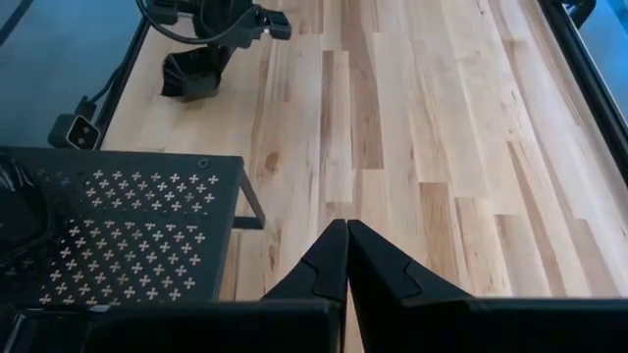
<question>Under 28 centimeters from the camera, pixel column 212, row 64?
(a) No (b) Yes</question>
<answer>a</answer>
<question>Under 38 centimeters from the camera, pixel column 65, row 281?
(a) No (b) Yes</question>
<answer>b</answer>
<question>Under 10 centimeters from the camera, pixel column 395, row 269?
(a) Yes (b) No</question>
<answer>a</answer>
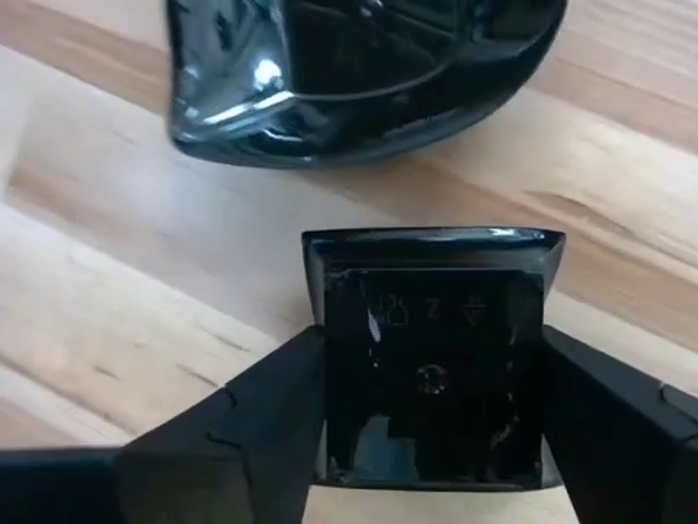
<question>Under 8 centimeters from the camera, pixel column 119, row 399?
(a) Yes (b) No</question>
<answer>b</answer>
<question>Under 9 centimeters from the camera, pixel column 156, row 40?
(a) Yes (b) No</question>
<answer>b</answer>
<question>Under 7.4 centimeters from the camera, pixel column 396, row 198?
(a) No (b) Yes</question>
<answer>a</answer>
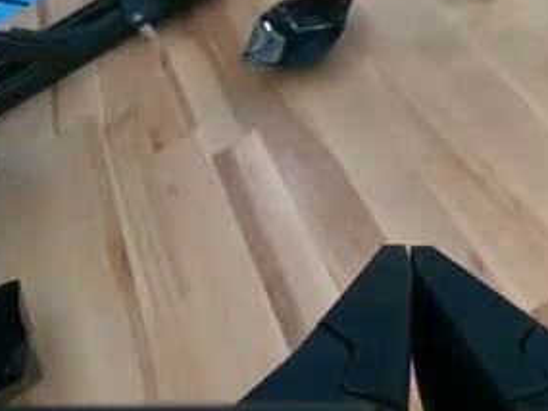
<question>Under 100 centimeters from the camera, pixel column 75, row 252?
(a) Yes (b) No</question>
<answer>a</answer>
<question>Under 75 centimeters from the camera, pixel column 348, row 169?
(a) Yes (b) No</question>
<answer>a</answer>
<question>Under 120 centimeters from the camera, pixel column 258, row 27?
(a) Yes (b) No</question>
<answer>a</answer>
